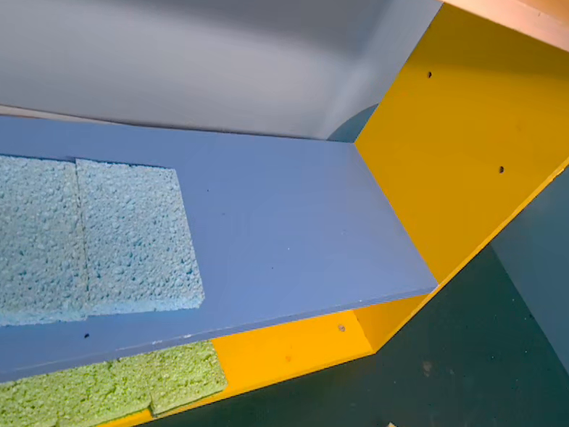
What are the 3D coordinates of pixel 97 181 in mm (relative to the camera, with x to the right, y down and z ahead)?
(-132, -20, 371)

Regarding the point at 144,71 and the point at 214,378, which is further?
the point at 144,71

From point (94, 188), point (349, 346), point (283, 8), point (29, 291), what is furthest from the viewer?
point (349, 346)

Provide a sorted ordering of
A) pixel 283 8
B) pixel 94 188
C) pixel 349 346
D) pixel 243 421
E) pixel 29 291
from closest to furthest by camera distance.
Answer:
pixel 29 291 < pixel 94 188 < pixel 243 421 < pixel 283 8 < pixel 349 346

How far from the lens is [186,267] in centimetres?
35.8

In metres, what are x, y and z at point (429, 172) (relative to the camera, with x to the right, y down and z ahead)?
(0.155, -0.038, 0.500)

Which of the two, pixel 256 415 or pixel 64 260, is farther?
pixel 256 415

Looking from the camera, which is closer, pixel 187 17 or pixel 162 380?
pixel 162 380

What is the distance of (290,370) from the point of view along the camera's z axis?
51.8 centimetres

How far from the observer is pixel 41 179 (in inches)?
13.86

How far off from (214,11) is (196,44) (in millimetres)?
38

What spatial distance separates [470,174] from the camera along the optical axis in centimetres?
46.0

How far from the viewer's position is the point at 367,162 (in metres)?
0.57

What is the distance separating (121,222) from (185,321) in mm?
79

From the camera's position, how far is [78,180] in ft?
1.20

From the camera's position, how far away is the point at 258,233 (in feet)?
1.40

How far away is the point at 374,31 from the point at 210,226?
30.6 centimetres

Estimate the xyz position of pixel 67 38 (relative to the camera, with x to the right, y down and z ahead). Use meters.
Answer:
(-0.194, -0.147, 0.473)

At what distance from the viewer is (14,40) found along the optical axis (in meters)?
0.46

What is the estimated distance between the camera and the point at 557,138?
390 mm

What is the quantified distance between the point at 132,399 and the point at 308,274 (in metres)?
0.17

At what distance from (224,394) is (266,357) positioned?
0.200 feet

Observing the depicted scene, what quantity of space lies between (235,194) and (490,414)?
0.45 m
